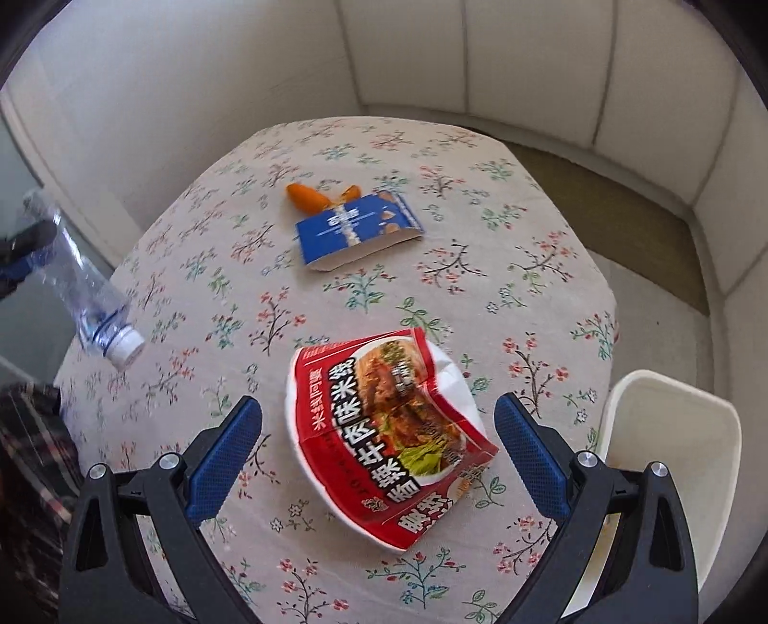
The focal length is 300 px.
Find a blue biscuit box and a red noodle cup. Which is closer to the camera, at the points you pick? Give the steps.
Blue biscuit box: at (337, 237), depth ~ 24.3 cm
Red noodle cup: at (388, 434), depth ~ 13.3 cm
Compare the depths: 13.3 < 24.3
Closer to the camera: red noodle cup
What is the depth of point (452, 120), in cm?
79.0
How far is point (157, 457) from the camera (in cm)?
18.1
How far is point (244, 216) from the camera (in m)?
0.312
